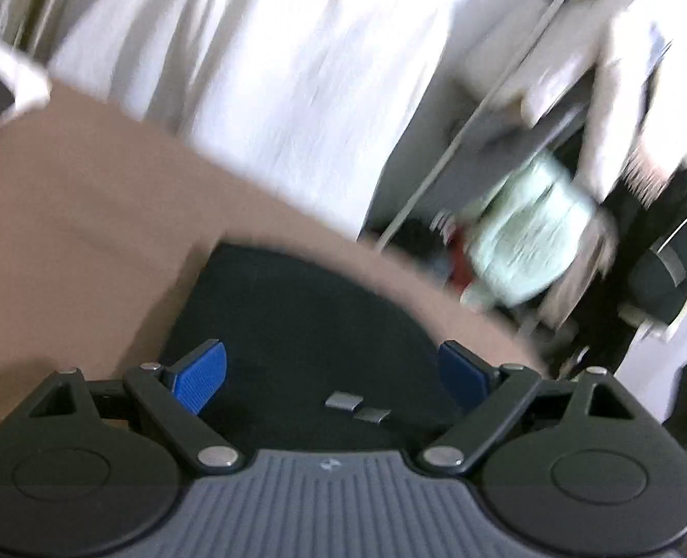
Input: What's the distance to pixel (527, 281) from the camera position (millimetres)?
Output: Pixel (527, 281) appears at a camera distance of 1240 mm.
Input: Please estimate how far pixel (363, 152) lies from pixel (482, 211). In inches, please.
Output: Measured point to point, pixel (363, 152) and pixel (482, 211) are 23.0 in apart.
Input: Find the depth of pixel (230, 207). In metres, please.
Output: Pixel (230, 207) has a depth from the camera of 0.405 m.
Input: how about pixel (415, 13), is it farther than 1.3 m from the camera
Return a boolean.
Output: False
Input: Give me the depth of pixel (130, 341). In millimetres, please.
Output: The distance from the camera to pixel (130, 341) is 205 mm.
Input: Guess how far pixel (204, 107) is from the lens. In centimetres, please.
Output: Pixel (204, 107) sits 67.5 cm from the camera.
